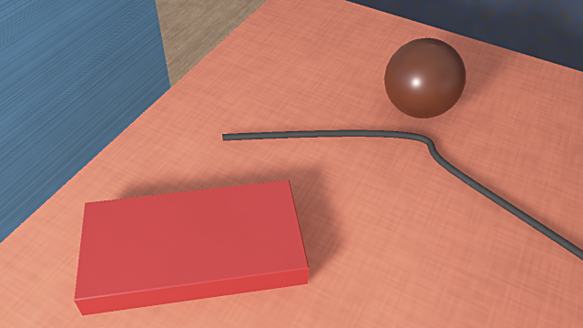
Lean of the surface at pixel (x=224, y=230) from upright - 90°
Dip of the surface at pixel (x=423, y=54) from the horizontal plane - 22°
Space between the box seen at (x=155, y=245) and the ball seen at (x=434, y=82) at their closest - 13.1 cm
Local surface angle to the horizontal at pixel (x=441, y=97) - 80°
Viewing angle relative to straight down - 42°
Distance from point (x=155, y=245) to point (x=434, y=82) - 26.2 cm
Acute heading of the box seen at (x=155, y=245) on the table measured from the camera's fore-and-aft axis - 78°
